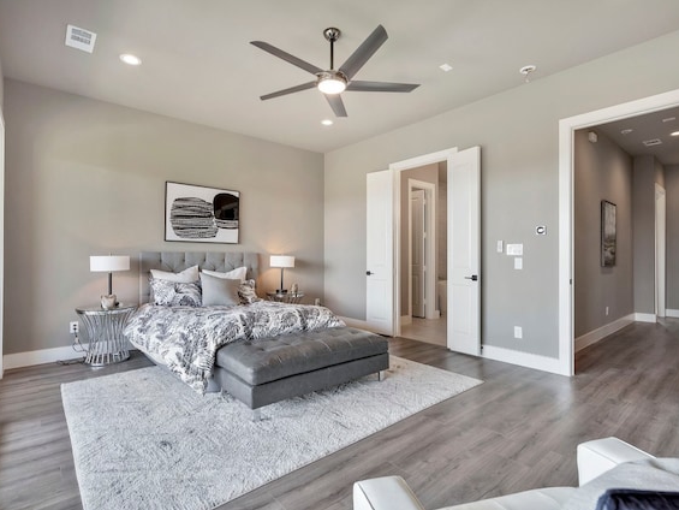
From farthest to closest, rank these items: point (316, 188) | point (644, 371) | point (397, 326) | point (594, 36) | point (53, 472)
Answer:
point (316, 188), point (397, 326), point (644, 371), point (594, 36), point (53, 472)

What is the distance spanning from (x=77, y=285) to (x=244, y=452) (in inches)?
128

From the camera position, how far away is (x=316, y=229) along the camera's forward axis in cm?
653

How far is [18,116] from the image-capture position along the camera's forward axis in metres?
3.75

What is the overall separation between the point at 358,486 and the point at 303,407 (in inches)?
76.0

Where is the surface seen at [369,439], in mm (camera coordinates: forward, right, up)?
(2384, 198, -1231)

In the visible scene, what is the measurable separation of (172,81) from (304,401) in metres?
3.55

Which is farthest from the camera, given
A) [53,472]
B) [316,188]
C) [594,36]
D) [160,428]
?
[316,188]

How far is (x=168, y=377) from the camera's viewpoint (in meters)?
3.49

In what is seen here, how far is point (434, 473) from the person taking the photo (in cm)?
202

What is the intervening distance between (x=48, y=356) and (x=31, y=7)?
340 centimetres

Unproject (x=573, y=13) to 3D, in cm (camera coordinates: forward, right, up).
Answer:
(281, 181, 186)

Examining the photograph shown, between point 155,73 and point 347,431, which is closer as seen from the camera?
point 347,431

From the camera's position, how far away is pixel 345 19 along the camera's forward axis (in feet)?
9.25

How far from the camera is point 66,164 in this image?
402 centimetres

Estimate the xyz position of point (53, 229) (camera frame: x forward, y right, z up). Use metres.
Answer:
(3.94, -3.24, 0.29)

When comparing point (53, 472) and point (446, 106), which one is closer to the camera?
point (53, 472)

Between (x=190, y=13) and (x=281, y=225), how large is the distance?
3.55 metres

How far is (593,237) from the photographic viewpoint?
522 centimetres

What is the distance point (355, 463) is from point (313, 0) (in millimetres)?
3150

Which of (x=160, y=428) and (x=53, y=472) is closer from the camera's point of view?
(x=53, y=472)

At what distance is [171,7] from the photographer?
2.68 metres

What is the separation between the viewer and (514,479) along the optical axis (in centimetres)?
198
